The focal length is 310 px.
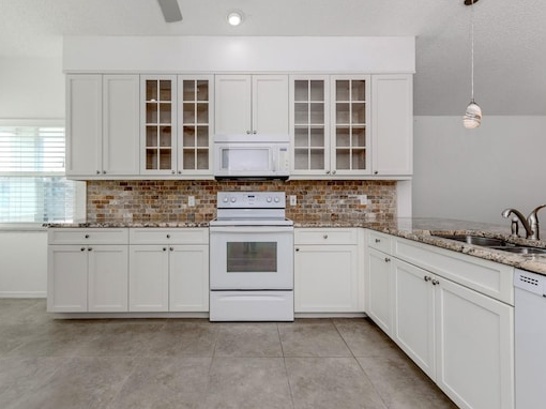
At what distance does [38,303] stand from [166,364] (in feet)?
7.61

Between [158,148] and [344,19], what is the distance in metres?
2.19

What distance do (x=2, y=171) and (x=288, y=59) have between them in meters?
3.51

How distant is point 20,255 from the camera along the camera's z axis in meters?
3.70

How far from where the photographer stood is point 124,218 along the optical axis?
3488 mm

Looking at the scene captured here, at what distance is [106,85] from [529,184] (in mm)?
5566

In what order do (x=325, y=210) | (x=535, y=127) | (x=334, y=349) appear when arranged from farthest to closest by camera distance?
(x=535, y=127) → (x=325, y=210) → (x=334, y=349)

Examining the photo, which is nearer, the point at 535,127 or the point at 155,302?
the point at 155,302

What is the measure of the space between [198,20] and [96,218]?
2.30 metres

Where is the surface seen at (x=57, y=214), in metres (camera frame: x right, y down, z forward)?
(-2.50, 0.12, 3.74)

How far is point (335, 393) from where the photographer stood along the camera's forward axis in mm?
1727

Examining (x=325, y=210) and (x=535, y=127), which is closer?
(x=325, y=210)

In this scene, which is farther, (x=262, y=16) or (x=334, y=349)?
(x=262, y=16)

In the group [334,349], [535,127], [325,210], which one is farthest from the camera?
[535,127]

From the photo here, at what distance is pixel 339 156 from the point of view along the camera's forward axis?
10.7 feet

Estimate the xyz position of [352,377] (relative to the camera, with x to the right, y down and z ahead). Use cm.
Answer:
(50, 108, 189)

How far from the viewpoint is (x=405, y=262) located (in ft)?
6.72

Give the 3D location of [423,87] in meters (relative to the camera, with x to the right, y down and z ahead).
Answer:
(1.89, -1.46, 3.86)

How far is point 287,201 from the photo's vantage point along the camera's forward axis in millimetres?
3496

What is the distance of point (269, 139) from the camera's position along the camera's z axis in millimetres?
3088

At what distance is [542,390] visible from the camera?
100 cm

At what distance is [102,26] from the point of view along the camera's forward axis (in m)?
3.11

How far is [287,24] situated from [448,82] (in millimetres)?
2146
